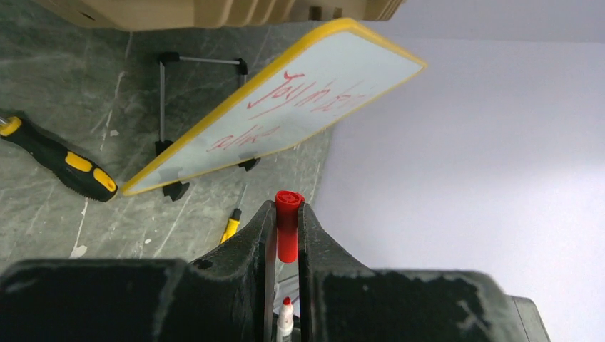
<question>nearer the camera? the spot at pixel 133,234 or the spot at pixel 573,130
Use a full sentence.</question>
<answer>Comparing the spot at pixel 133,234 and the spot at pixel 573,130, the smaller distance from the camera belongs to the spot at pixel 133,234.</answer>
<question>Is the camera more than 700 mm away from the spot at pixel 220,96? (Y/N)</question>
<answer>N</answer>
<question>Can you tell me which is farther away, the spot at pixel 546,125 or the spot at pixel 302,201? Use a full sentence.</question>
<answer>Of the spot at pixel 546,125 and the spot at pixel 302,201, the more distant from the viewpoint is the spot at pixel 546,125.</answer>
<question>Estimate the camera's range to the spot at pixel 270,16. A rough figure will do. Use a full sentence.</question>
<answer>In this image, the depth of the spot at pixel 270,16 is roughly 166 mm.</answer>
<question>So how far away from us is the spot at pixel 361,169 in this picture? A rough figure will do. Use a full sentence.</question>
<answer>The spot at pixel 361,169 has a depth from the camera of 860 mm.</answer>
